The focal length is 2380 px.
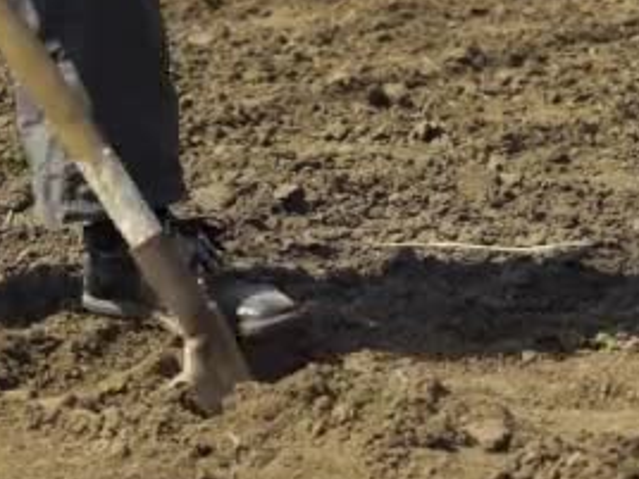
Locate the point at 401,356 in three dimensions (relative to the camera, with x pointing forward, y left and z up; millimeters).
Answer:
(3770, -130, -185)

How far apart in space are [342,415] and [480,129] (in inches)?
70.3

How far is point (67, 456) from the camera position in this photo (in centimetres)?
335

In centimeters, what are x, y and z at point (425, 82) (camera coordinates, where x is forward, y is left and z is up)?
(540, -24, 36)

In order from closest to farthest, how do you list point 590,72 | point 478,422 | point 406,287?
point 478,422 → point 406,287 → point 590,72

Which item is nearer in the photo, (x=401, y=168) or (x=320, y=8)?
(x=401, y=168)

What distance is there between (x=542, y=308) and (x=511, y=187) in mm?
680

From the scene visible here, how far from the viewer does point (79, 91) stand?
370cm

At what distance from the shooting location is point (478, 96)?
531 centimetres

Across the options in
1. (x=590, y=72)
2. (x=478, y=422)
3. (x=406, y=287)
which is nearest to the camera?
(x=478, y=422)

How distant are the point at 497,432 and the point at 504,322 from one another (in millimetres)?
645

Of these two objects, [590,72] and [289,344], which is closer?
[289,344]

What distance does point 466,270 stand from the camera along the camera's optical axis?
422 centimetres

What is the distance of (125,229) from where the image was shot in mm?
3543

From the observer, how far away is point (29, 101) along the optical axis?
3.82 meters

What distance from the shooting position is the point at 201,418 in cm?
347

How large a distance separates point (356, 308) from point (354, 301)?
0.04m

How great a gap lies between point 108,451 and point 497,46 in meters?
2.57

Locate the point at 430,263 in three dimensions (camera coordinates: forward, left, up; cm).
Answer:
(425, -20, -4)

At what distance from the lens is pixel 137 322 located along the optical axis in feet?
12.7

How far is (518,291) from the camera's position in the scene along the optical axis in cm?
410

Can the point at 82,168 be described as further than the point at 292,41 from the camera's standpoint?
No

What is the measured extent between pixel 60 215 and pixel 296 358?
1.48ft
